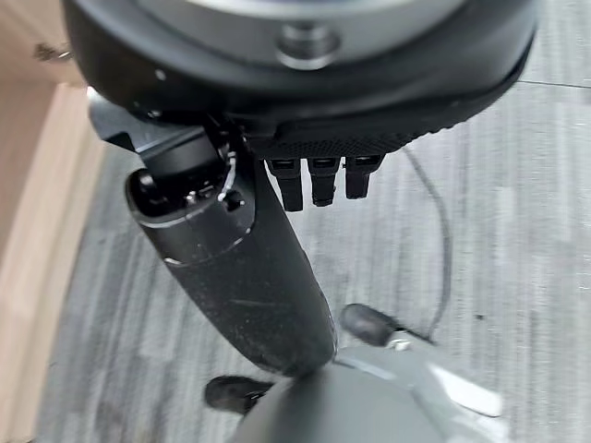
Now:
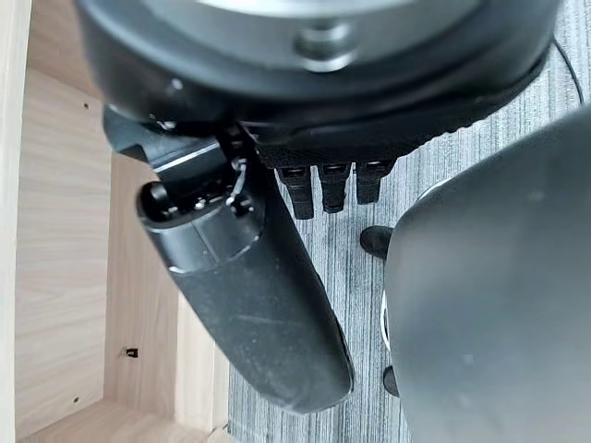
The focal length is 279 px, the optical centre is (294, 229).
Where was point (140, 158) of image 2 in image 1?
on the gripper
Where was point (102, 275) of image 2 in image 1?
out of view
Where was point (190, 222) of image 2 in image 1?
moved
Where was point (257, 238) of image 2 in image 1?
moved
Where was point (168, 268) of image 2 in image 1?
on the gripper
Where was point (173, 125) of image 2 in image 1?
on the gripper
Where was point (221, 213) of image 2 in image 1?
moved
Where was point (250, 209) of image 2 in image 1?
moved
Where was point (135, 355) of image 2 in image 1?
out of view
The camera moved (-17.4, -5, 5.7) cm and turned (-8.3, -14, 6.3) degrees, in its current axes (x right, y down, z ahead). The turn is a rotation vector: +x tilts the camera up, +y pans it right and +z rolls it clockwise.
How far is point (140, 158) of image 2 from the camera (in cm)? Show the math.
In image 1: it moves with the camera, so can't triangulate
Depth by eye: about 6.3 cm
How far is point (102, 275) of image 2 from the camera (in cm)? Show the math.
In image 1: out of view, so can't triangulate
Depth by eye: about 58.0 cm
